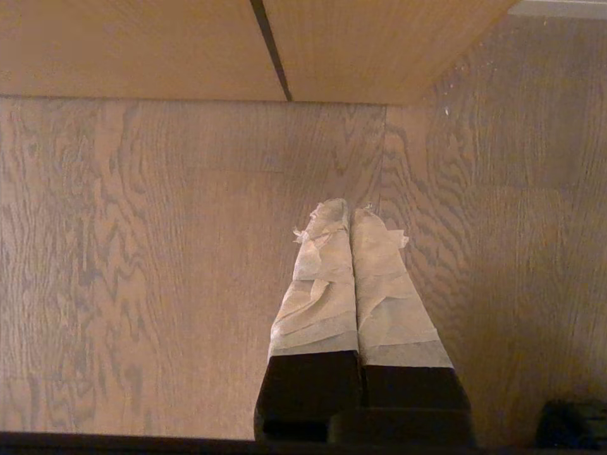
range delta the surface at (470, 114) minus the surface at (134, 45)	7.8 in.
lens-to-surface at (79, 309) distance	22.6 in.
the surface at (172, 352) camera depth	22.6 in.
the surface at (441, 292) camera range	21.9 in.
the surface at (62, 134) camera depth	21.8 in.
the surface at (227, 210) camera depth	21.8 in.
